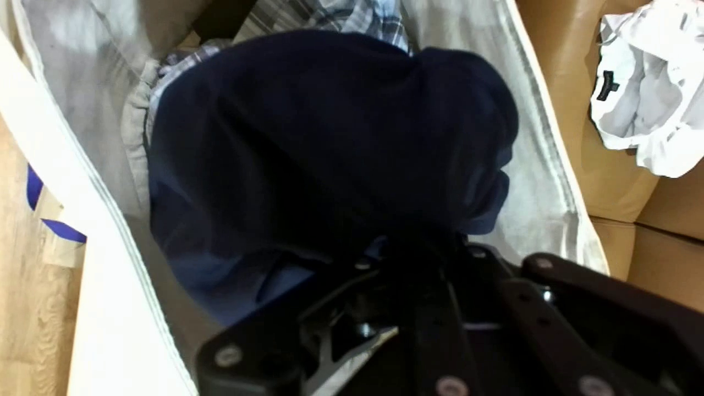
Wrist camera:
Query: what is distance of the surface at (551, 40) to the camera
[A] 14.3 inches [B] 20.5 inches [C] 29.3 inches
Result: [C] 29.3 inches
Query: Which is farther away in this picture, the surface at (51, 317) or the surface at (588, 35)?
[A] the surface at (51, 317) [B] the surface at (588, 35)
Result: [A] the surface at (51, 317)
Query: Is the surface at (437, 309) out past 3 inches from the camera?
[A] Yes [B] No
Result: [A] Yes
